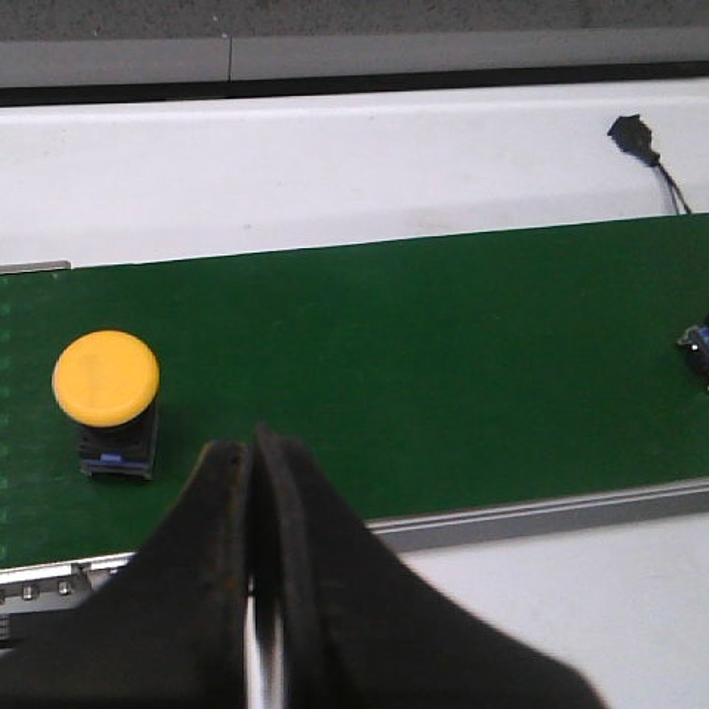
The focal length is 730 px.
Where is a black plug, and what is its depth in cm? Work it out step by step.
Location: (629, 133)
Edge pixels: (617, 119), (658, 160)
Size in the image = sqrt((658 - 617)**2 + (160 - 119)**2) = 58 px
Actual size ~ 4.2 cm
Depth = focal length * actual size / size in the image = 730 * 4.2 / 58 = 52.9 cm
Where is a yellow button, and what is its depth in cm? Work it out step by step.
Location: (105, 380)
Edge pixels: (52, 378), (158, 378)
Size in the image = 158 - 52 = 106 px
Actual size ~ 4.0 cm
Depth = focal length * actual size / size in the image = 730 * 4.0 / 106 = 27.5 cm
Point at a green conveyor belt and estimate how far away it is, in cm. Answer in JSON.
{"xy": [452, 372], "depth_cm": 36.1}
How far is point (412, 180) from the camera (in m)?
0.513
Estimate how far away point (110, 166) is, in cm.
50.2
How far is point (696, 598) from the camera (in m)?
0.382
